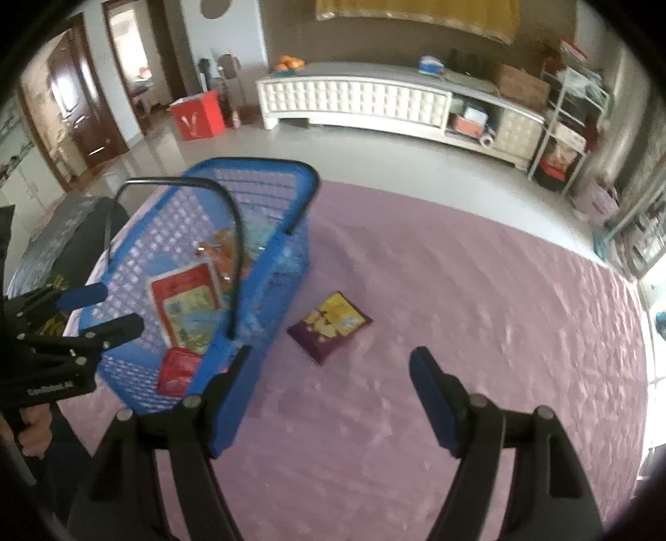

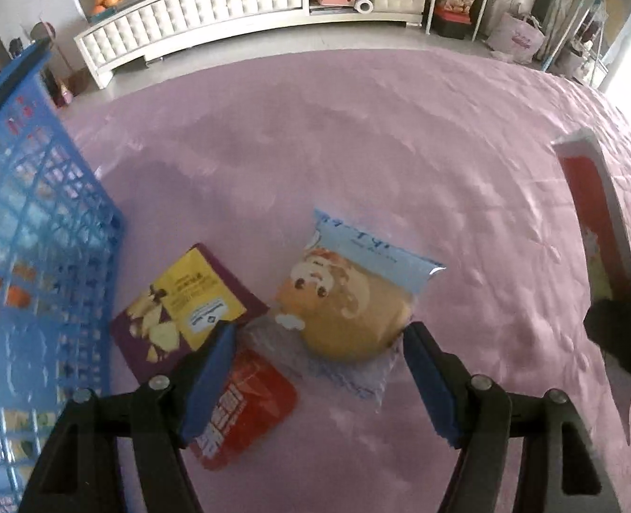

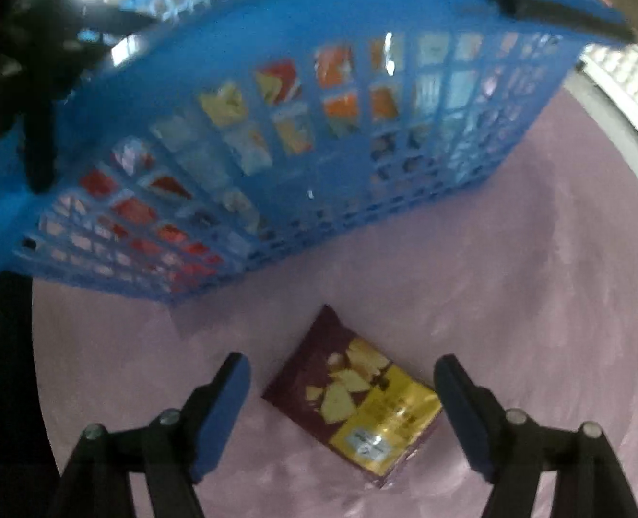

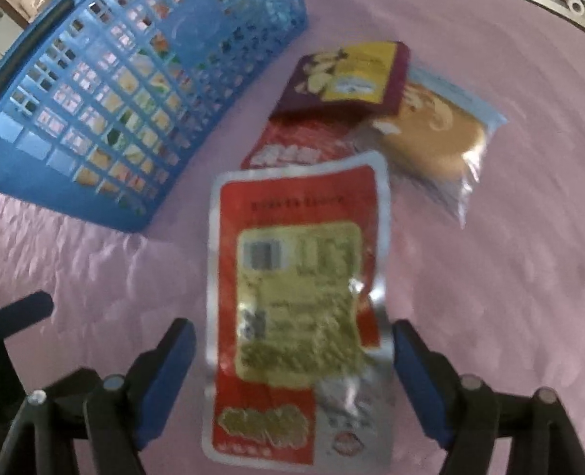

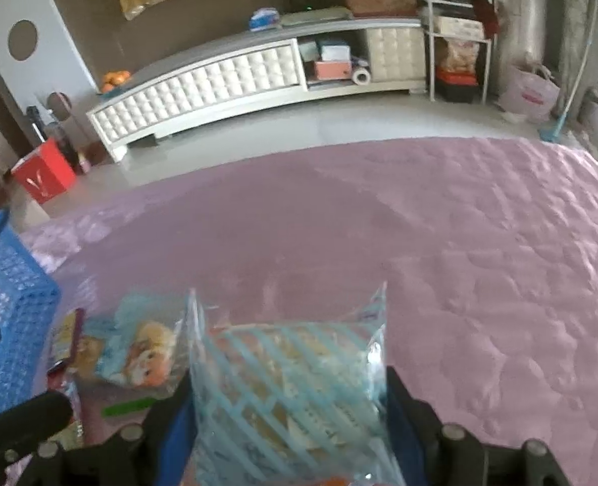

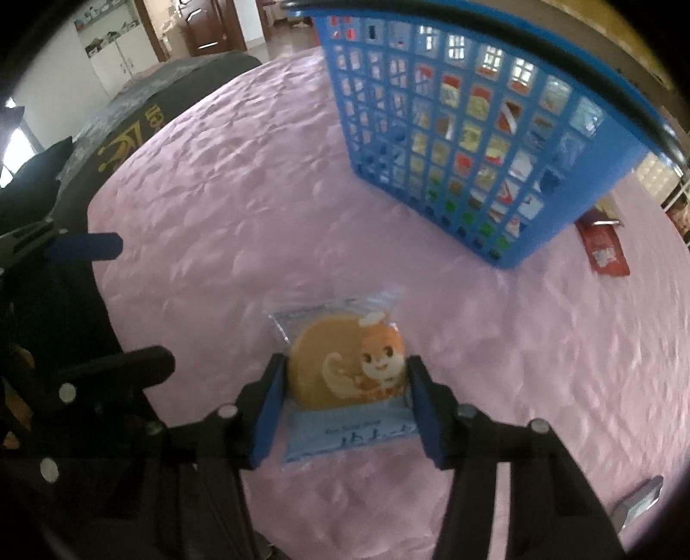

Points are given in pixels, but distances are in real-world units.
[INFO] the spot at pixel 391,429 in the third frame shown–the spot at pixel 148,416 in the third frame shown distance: 135 mm.
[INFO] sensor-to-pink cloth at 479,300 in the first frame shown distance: 273 mm.
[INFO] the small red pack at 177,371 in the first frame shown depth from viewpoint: 195 mm.
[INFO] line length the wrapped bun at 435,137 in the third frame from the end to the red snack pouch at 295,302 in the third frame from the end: 96 mm.
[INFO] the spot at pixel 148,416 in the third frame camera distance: 132 mm.
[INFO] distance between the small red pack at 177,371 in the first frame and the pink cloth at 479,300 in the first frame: 336 mm.
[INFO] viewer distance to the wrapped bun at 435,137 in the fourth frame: 116 mm.
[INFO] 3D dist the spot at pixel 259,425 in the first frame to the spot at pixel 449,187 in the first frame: 1143 mm.
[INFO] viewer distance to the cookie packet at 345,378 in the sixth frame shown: 106 mm.
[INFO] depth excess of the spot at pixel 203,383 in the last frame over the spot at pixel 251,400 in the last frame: 41 mm.
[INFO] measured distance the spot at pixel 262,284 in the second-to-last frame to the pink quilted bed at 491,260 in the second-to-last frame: 182 mm.
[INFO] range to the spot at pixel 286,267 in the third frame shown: 151 mm.
